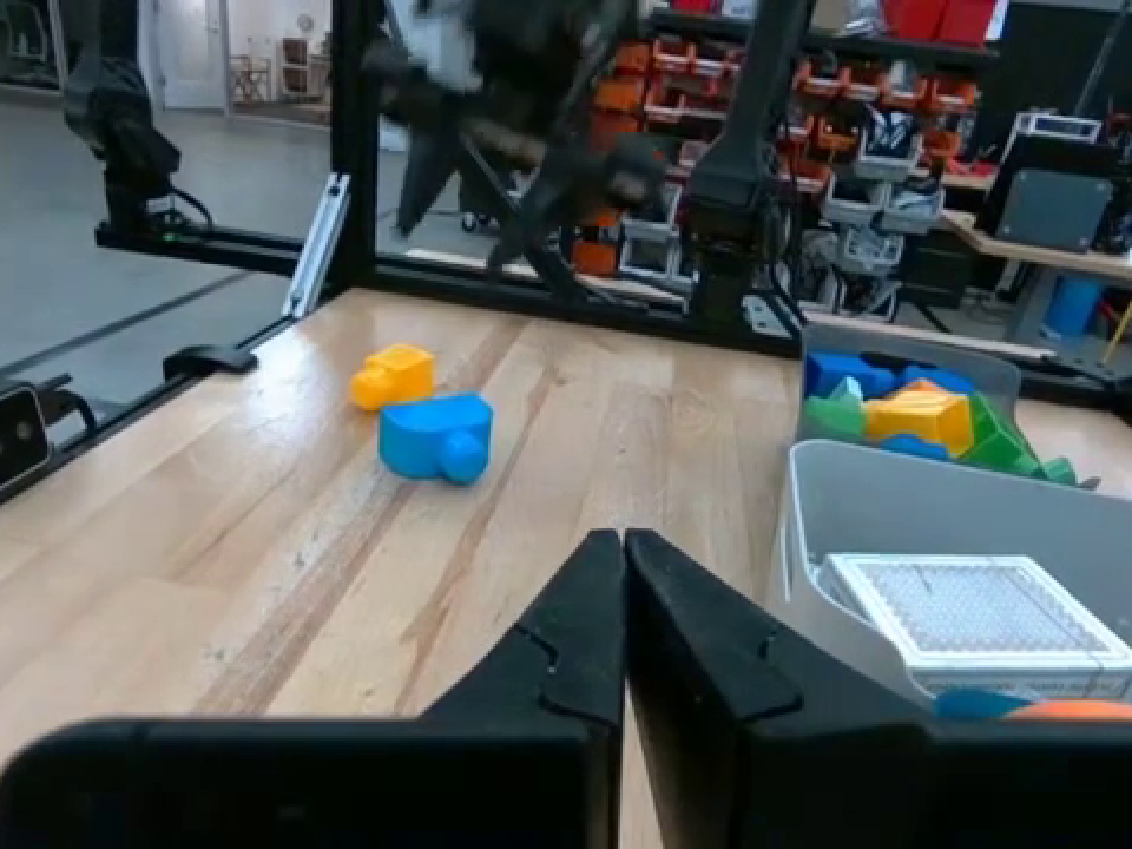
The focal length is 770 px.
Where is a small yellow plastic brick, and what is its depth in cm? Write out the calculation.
Pixel: (395, 378)
Edges: (350, 386), (435, 366)
Span in the image = √((435 - 350)² + (386 - 366)²) = 87 px
Actual span ≈ 6.1 cm
Depth = focal length · actual span / span in the image = 770 · 6.1 / 87 = 54.0 cm
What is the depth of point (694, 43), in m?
2.40
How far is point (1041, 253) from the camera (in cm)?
204.7
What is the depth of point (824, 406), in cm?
44.3
